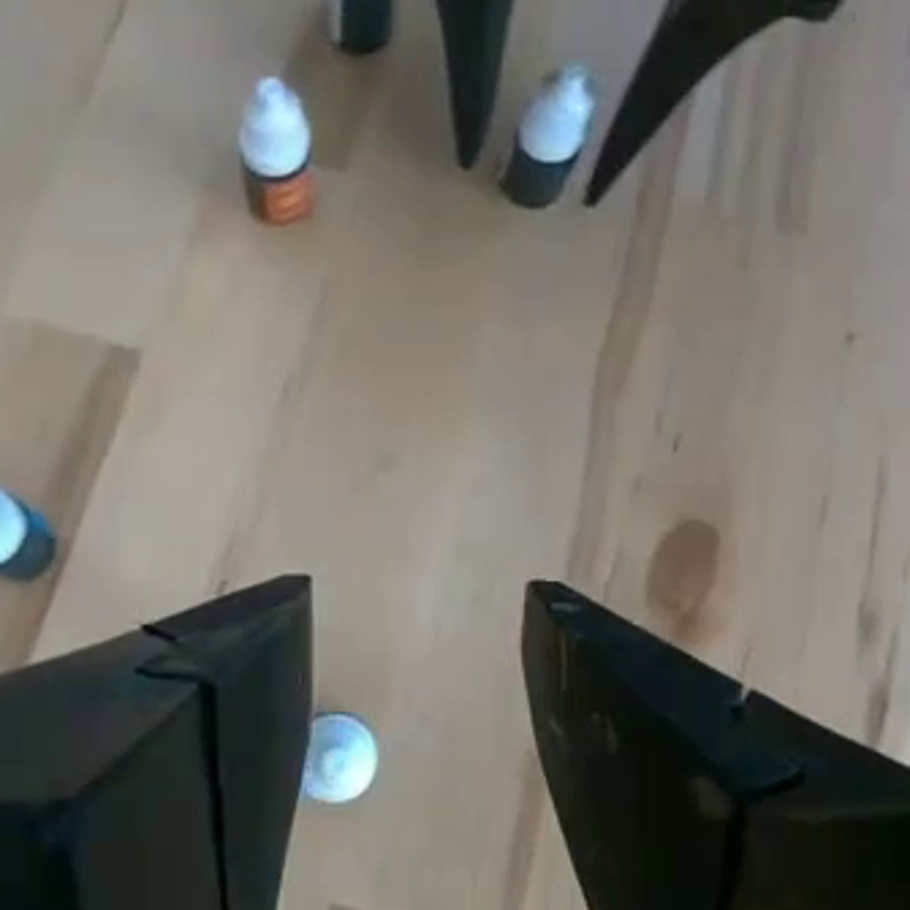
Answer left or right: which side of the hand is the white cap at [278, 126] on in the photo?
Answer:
Left.
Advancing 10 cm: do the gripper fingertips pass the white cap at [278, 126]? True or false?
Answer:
False.
